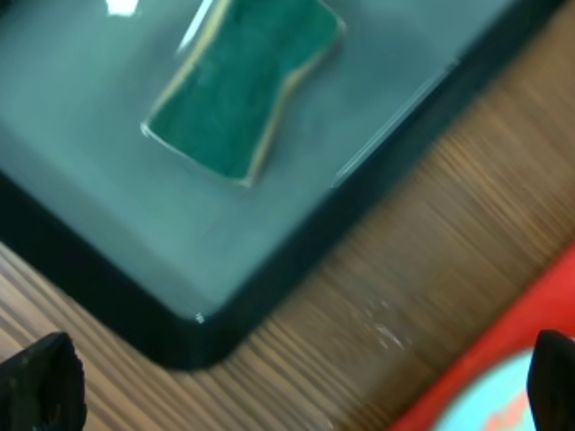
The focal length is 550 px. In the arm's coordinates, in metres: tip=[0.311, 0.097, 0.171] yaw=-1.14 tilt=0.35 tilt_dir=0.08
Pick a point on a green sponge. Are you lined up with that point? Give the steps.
Green sponge: pixel (269, 29)
Spot straight below the gripper: (258, 191)
Gap right in the image ~ 0.003 m
Gap up in the image ~ 0.076 m
Image right, in the arm's axes = (cos(yaw), sin(yaw)) = (cos(-1.14), sin(-1.14)) = (0.418, -0.909)
Image up, in the arm's axes = (-sin(yaw), cos(yaw)) = (0.909, 0.418)
Move = gap right * image right + gap up * image up = 0.003 * (0.418, -0.909) + 0.076 * (0.909, 0.418) = (0.070, 0.029) m
Goal = tip + move = (0.311, 0.097) + (0.070, 0.029) = (0.381, 0.126) m
Distance to move = sqrt(0.070**2 + 0.029**2) = 0.076 m
Lined up (within 0.02 m)? 0.076 >= 0.02, so no
